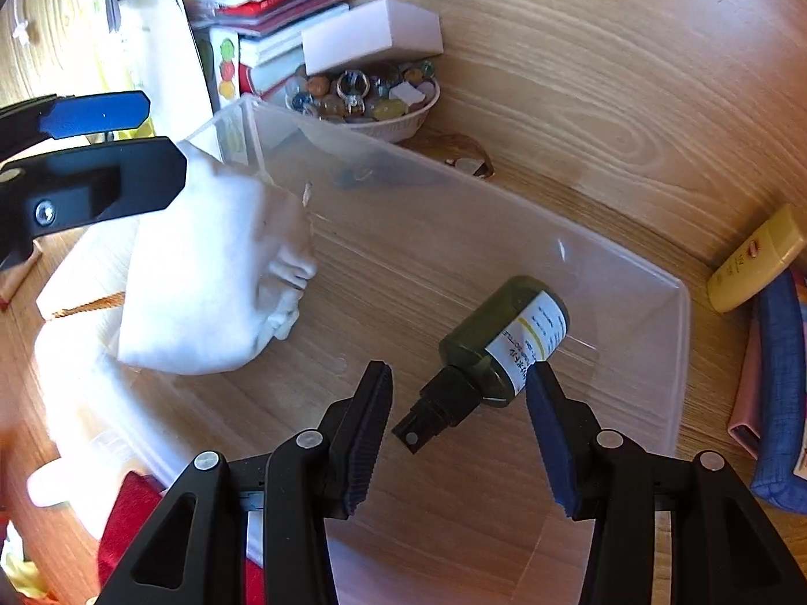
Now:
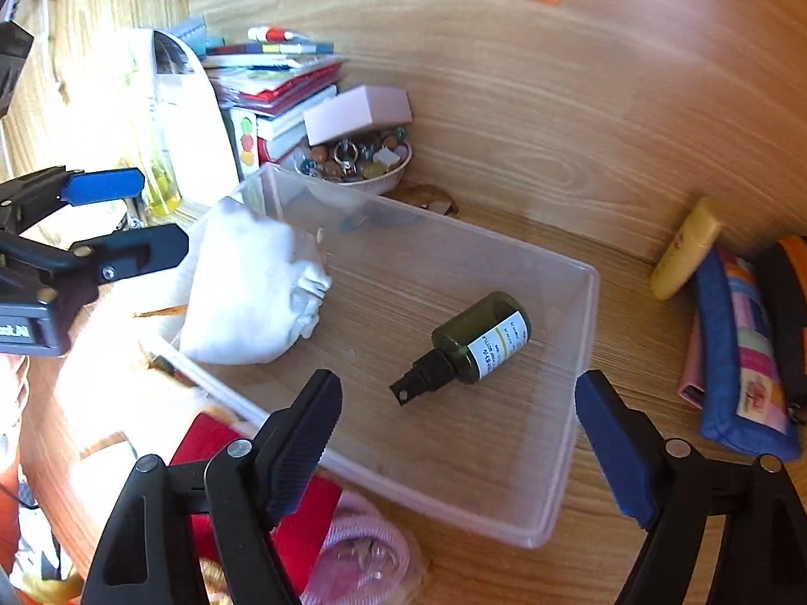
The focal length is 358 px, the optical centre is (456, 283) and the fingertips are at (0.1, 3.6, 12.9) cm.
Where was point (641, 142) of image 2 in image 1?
[726, 121]
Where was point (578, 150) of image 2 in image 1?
[651, 117]
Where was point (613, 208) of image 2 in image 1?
[680, 194]
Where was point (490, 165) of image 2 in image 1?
[538, 120]
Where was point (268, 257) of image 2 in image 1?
[229, 228]
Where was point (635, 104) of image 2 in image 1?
[728, 75]
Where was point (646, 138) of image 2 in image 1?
[732, 118]
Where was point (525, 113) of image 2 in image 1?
[593, 60]
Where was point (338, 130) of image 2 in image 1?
[346, 54]
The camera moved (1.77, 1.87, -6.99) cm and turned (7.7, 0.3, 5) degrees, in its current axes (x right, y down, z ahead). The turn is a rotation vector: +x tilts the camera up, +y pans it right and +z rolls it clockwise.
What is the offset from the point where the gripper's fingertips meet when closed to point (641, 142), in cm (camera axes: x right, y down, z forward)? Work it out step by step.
In image 1: (726, 121)
Lens distortion: too large to triangulate
Estimated depth ≈ 25.7 cm
Right of the camera ≈ 15.7 cm
Down from the camera ≈ -12.0 cm
From the fingertips = (right, down, depth) − fingertips = (15.7, -12.0, 25.7) − (0.1, 3.6, 12.9) = (15.6, -15.6, 12.8) cm
Is that point where the fingertips would close? no
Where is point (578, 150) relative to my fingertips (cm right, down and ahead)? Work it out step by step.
In image 1: (651, 117)
Lens distortion: too large to triangulate
Estimated depth ≈ 28.6 cm
Right of the camera ≈ 10.7 cm
Down from the camera ≈ -11.7 cm
From the fingertips = (right, down, depth) − fingertips = (10.7, -11.7, 28.6) − (0.1, 3.6, 12.9) = (10.6, -15.3, 15.7) cm
Is that point where the fingertips would close? no
